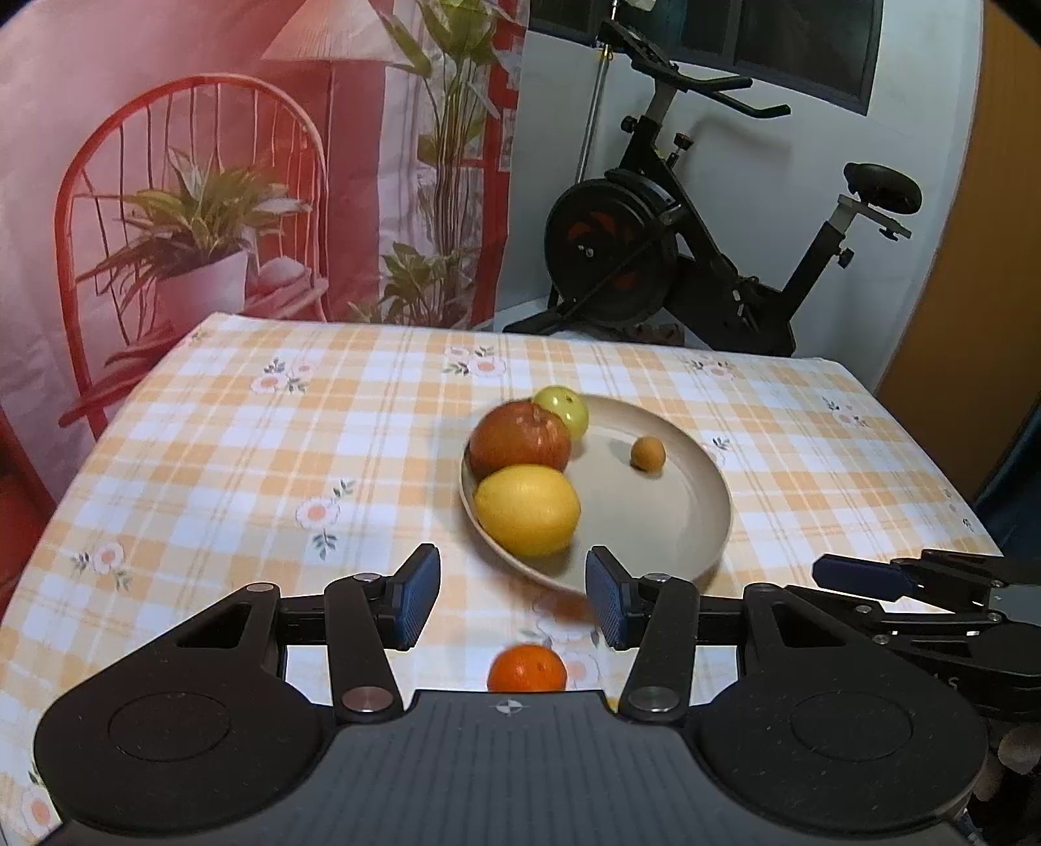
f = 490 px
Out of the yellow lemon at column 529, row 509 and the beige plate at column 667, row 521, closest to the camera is the yellow lemon.
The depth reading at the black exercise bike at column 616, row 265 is 136.4 centimeters.
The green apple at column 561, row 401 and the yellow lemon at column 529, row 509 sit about 11.7 centimeters from each other.
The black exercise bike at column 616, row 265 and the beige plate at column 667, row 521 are 119.9 centimeters apart.
